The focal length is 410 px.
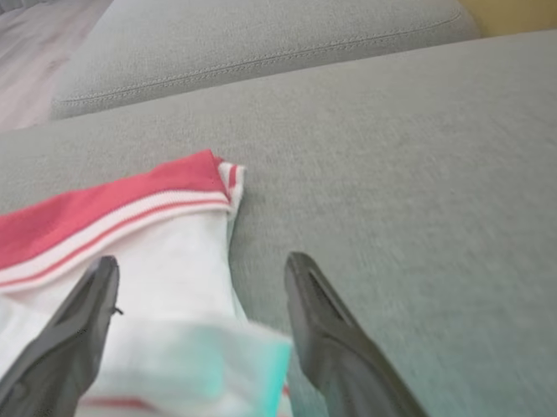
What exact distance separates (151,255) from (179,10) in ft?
1.779

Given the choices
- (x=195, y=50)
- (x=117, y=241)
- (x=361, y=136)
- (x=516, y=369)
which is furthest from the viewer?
(x=195, y=50)

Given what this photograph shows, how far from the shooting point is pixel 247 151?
242 mm

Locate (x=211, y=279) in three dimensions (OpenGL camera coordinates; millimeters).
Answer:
(-24, -26, -150)

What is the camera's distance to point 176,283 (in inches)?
5.81

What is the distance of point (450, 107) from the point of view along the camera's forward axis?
26.1cm

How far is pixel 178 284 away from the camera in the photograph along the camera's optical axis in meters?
0.147

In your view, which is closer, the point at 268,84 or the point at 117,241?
the point at 117,241

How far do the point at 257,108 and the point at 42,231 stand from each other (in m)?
0.171

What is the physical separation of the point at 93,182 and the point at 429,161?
18.4 centimetres

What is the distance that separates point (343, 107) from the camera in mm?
274

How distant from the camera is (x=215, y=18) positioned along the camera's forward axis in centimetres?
55.2

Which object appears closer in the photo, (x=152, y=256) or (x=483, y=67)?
(x=152, y=256)

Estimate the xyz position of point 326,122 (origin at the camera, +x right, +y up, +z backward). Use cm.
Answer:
(2.7, 5.0, -25.9)

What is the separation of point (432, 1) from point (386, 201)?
443 millimetres

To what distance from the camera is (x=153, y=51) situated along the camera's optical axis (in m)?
0.518

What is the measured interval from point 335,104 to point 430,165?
0.284 feet

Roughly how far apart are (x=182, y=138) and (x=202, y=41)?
11.82 inches

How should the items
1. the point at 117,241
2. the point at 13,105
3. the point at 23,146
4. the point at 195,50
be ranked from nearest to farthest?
the point at 117,241 < the point at 23,146 < the point at 195,50 < the point at 13,105

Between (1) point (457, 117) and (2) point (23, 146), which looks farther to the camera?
(2) point (23, 146)

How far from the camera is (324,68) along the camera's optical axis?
1.138ft

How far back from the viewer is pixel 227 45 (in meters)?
0.509

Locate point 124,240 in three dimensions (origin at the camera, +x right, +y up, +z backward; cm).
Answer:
(-6.3, -1.3, -16.1)
